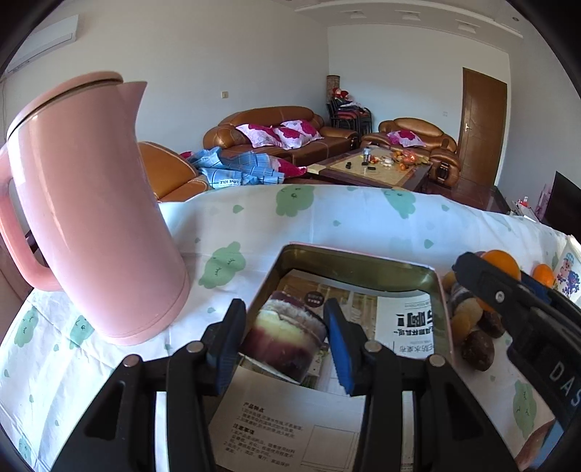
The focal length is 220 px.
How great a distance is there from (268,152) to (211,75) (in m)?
1.35

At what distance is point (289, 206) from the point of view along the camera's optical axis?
0.851 feet

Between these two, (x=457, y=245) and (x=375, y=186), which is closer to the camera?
(x=457, y=245)

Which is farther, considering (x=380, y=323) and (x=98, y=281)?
(x=380, y=323)

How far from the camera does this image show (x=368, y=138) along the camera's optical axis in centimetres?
290.6

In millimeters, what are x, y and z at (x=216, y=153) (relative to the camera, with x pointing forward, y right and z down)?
(1123, -379, -530)

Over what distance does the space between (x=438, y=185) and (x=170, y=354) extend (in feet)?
11.28

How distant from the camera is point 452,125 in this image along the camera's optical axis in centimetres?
255.4

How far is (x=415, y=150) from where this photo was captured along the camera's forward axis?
8.267 feet

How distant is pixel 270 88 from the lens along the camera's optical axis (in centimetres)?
260.5

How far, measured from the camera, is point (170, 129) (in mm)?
1883

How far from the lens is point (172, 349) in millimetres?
167

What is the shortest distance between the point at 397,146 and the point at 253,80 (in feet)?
7.20

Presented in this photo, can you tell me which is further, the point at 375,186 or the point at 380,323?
the point at 375,186

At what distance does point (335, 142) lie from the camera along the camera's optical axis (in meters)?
2.69

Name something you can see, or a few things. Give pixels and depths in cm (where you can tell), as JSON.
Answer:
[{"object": "open metal tin", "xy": [358, 260], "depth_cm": 20.0}, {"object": "printed white mug", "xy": [571, 271]}, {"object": "tall pink kettle", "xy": [87, 207]}]

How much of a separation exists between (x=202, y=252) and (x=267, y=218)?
0.09 m

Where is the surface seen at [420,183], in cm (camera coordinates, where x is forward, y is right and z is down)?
(143.1, 105.1, -50.0)
